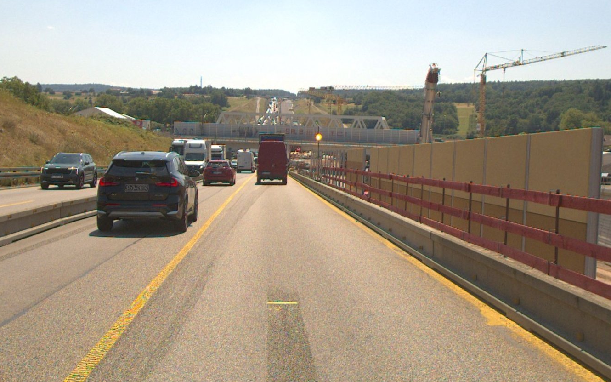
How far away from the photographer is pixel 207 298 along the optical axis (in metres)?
8.19

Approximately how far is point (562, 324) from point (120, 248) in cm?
818

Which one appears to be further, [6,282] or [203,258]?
[203,258]

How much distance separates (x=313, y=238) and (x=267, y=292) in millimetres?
6111

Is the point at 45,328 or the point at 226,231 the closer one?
the point at 45,328

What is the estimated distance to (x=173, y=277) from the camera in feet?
31.7

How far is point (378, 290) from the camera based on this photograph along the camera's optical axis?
8961 millimetres

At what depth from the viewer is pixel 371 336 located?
6.57 metres

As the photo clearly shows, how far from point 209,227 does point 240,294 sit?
27.1ft

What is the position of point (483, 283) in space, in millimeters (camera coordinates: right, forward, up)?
(2067, 8726, -1027)

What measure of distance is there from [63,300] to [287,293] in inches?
97.8

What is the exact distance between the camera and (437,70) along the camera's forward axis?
66043 millimetres

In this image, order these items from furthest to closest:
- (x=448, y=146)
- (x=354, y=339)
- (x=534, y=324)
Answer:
(x=448, y=146), (x=534, y=324), (x=354, y=339)

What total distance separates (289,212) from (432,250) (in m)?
10.7

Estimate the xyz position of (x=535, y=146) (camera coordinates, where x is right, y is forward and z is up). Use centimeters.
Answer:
(755, 2448, 138)

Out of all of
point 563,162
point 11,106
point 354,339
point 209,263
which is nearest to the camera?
point 354,339

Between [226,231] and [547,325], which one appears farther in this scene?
[226,231]

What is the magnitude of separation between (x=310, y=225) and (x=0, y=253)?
7.74m

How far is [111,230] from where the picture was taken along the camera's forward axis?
1551 centimetres

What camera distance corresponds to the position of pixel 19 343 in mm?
6219

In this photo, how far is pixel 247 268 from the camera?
34.5 feet

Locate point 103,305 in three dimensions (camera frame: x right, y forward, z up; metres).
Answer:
(-2.13, 7.80, -1.14)

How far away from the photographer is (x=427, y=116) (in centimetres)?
6853
